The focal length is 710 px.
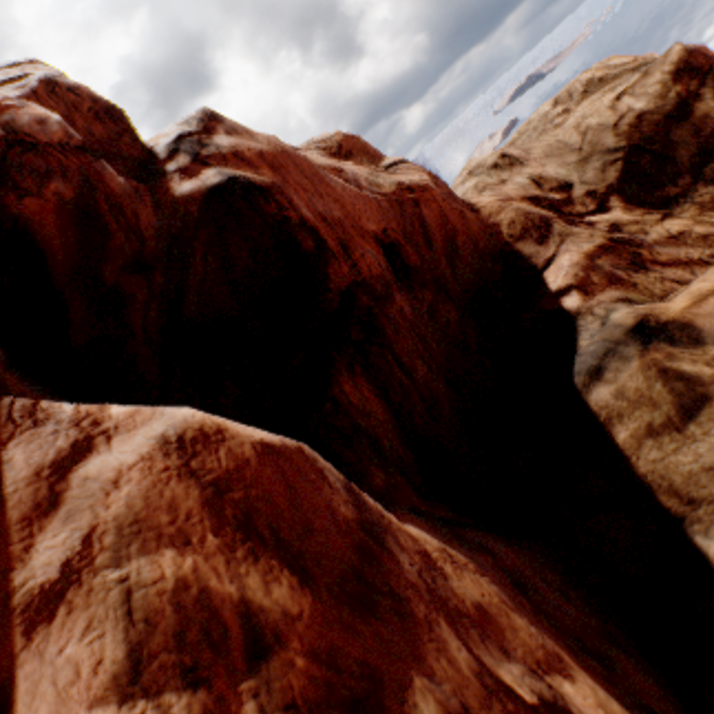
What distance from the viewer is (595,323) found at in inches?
415

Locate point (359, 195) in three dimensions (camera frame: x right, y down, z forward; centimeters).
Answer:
(4, -284, 1193)

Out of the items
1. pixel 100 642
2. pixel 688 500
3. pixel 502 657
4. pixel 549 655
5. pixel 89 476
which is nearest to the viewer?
pixel 100 642

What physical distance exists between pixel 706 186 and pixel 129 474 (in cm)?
1370

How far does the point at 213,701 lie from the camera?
10.8 ft

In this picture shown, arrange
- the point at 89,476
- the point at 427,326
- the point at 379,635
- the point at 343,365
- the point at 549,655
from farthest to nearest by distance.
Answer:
the point at 427,326 → the point at 343,365 → the point at 549,655 → the point at 89,476 → the point at 379,635

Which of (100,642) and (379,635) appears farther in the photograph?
(379,635)

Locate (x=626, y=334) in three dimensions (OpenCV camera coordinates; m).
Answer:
(3.65, -0.36, 9.58)

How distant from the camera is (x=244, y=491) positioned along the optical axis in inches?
174

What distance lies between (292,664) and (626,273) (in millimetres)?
9980

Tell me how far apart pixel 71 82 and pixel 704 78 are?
13.2m

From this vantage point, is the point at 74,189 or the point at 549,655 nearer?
the point at 549,655

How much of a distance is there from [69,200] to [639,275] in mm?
8937

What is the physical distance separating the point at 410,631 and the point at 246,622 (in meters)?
1.06

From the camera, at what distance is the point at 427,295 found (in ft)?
39.2

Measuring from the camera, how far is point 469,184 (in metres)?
18.3

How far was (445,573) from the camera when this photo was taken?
5267 mm

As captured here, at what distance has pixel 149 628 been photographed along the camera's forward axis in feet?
11.4

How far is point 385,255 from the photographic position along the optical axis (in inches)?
443

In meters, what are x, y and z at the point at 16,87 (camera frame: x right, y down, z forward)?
(-4.74, -3.79, 9.46)

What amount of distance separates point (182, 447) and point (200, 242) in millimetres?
4471

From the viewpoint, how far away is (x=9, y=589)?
371 centimetres

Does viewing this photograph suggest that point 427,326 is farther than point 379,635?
Yes
